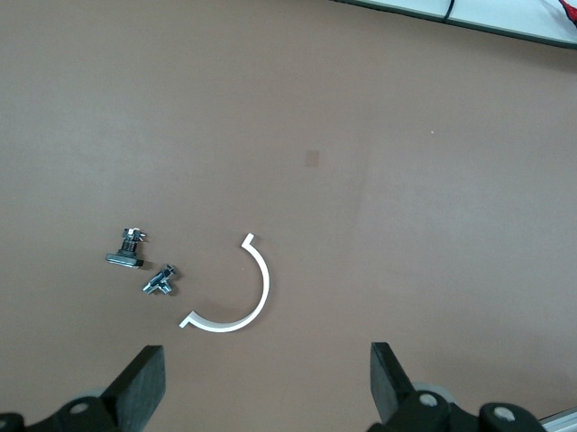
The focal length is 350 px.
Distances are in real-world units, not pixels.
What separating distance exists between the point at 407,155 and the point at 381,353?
521 millimetres

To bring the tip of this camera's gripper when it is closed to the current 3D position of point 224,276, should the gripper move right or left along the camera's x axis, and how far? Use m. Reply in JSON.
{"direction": "left", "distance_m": 0.105}

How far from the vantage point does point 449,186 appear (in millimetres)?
602

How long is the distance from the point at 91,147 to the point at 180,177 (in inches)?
6.42

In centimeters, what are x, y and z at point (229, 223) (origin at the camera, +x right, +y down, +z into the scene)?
(-10.6, 0.6, 59.9)

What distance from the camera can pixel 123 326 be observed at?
0.596m

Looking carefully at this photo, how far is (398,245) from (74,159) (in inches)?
22.74

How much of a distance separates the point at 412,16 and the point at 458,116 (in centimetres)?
19.1

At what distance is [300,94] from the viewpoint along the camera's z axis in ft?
1.968

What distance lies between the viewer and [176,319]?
1.957ft

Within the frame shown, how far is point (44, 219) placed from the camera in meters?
0.595

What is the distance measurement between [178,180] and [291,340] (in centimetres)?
33.6

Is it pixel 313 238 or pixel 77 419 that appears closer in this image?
pixel 77 419

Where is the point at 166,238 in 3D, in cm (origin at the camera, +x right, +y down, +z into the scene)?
(-21.4, 3.1, 59.7)

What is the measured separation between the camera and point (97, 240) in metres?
0.596

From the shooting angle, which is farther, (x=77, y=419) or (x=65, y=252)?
(x=65, y=252)

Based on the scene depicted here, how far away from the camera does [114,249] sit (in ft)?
1.956

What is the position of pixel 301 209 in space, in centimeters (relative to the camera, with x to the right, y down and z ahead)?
(1.8, -1.8, 60.0)

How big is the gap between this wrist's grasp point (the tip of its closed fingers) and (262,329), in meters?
0.454

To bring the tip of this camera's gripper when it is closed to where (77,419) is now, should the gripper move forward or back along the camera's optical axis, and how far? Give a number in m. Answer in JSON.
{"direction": "back", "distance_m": 0.066}

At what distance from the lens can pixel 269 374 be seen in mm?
598

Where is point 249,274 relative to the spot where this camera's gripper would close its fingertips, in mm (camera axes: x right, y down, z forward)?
(-62, 31, 434)

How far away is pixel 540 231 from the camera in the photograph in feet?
1.978

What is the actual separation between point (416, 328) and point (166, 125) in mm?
554

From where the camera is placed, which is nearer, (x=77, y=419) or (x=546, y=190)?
(x=77, y=419)
